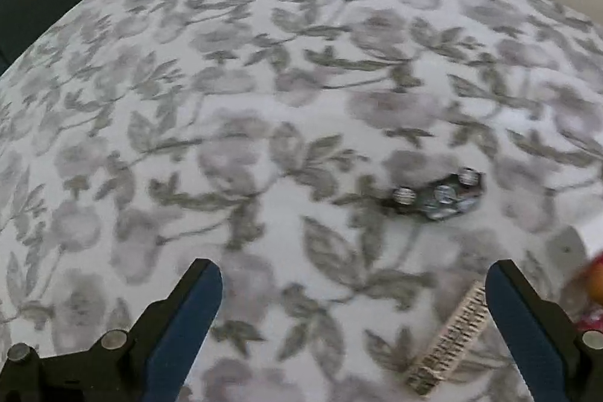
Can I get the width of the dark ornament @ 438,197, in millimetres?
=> Maybe 27mm.
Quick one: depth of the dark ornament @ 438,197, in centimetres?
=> The depth is 23.0cm.
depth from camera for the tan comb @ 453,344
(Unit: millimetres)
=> Roughly 194mm.
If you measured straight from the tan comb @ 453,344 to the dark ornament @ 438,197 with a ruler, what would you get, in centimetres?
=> Estimated: 9.2cm.
